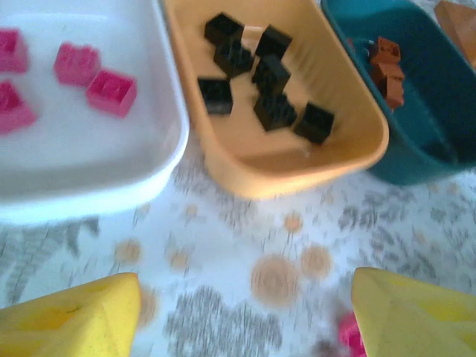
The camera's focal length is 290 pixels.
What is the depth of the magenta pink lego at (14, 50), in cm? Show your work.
True size: about 3.6 cm
Opposite edges: (14, 29), (14, 71)
Size in pixels = 71 - 29 = 42 px
Distance = focal length * true size / size in pixels = 290 * 3.6 / 42 = 24.9 cm
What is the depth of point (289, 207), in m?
0.27
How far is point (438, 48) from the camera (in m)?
0.35
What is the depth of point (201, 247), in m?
0.23
